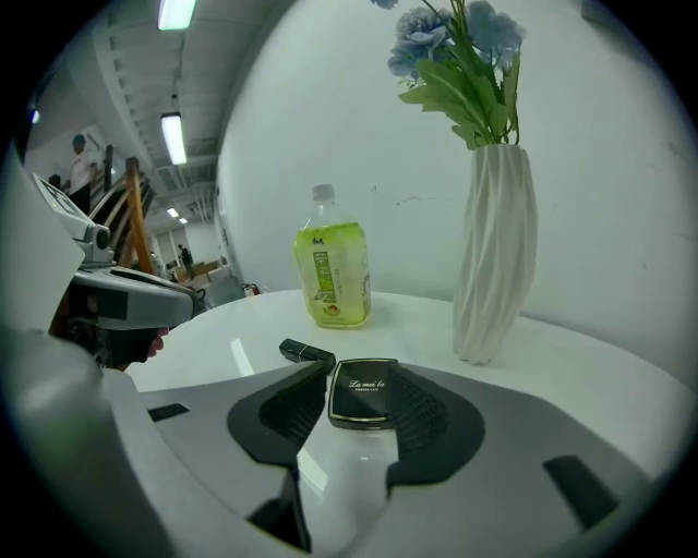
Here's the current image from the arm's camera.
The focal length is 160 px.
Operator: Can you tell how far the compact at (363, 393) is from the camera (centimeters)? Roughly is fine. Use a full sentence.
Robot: The depth of the compact at (363, 393) is 13 centimetres.
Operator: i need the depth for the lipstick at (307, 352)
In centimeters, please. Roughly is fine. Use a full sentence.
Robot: The z-distance from the camera to the lipstick at (307, 352) is 18 centimetres.
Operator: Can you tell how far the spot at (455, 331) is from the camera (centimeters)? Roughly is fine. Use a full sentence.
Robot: Measured from the camera, the spot at (455, 331) is 17 centimetres away.
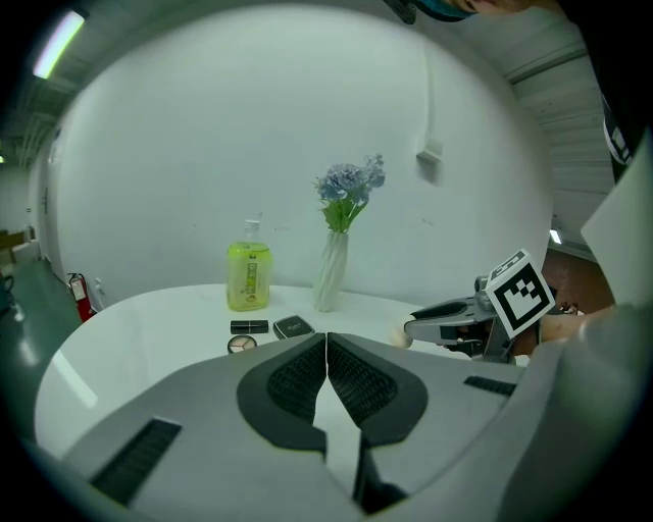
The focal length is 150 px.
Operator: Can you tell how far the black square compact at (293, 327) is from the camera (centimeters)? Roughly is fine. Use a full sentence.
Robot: The depth of the black square compact at (293, 327) is 29 centimetres.
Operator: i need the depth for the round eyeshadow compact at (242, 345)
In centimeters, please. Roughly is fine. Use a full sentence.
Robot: The z-distance from the camera to the round eyeshadow compact at (242, 345) is 22 centimetres.
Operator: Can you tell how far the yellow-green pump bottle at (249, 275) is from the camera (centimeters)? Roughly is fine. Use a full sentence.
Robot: Measured from the camera, the yellow-green pump bottle at (249, 275) is 31 centimetres away.
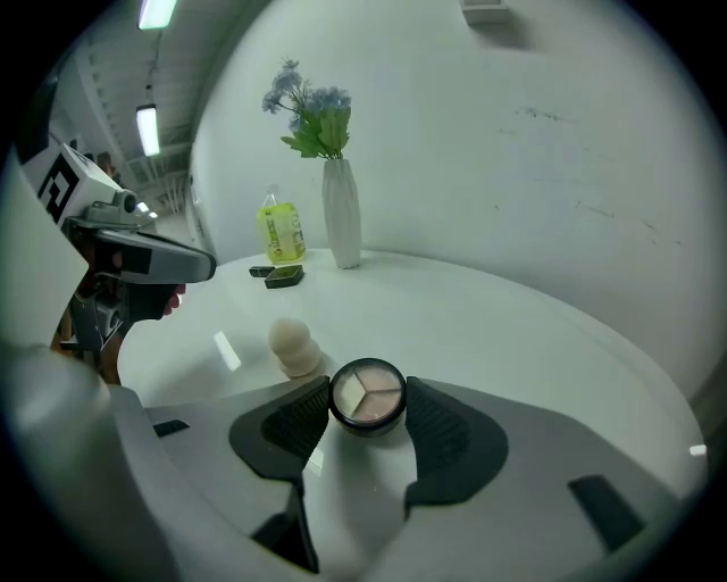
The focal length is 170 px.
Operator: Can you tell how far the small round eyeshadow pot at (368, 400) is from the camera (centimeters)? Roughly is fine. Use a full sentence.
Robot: The depth of the small round eyeshadow pot at (368, 400) is 9 centimetres.
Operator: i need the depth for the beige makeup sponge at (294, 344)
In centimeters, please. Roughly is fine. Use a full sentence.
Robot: The z-distance from the camera to the beige makeup sponge at (294, 344) is 13 centimetres.
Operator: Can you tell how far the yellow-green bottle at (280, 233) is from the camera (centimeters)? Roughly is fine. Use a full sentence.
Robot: Measured from the camera, the yellow-green bottle at (280, 233) is 38 centimetres away.
